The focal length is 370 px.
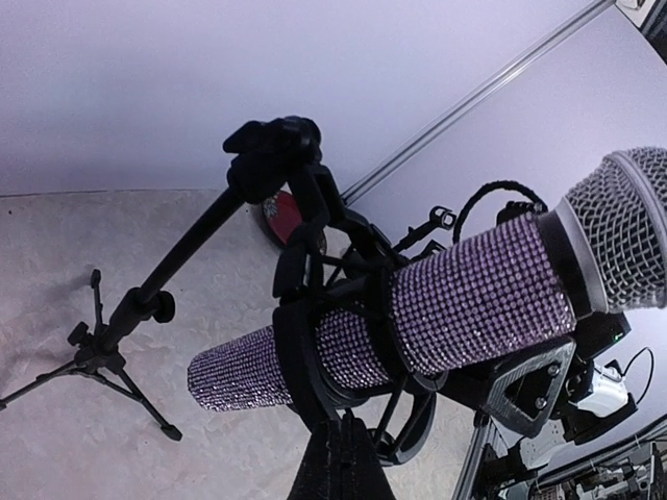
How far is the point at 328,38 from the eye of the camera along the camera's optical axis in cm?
40.4

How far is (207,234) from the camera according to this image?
0.170 metres

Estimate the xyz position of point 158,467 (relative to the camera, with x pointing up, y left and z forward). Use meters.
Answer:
(-0.204, 0.165, 0.278)

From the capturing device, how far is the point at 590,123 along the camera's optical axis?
69.7 cm

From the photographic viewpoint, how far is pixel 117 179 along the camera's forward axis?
0.402 meters

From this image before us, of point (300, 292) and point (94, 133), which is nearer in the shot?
point (300, 292)

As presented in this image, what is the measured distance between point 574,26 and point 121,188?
102.3cm

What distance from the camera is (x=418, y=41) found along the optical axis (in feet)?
1.652

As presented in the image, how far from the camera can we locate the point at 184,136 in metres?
0.418

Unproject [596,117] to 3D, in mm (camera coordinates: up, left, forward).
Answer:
(320, -628, 687)

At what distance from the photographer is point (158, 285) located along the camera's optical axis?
19.3 cm

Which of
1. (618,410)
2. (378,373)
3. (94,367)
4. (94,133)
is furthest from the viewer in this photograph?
(618,410)

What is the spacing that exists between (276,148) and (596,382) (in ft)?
1.336

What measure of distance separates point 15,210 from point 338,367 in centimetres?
39.0

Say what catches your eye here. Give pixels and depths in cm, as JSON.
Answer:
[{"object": "microphone", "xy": [459, 297], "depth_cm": 12.0}]

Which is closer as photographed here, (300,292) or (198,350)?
(300,292)

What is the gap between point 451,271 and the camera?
0.126 metres

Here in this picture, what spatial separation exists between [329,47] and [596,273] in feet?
1.401
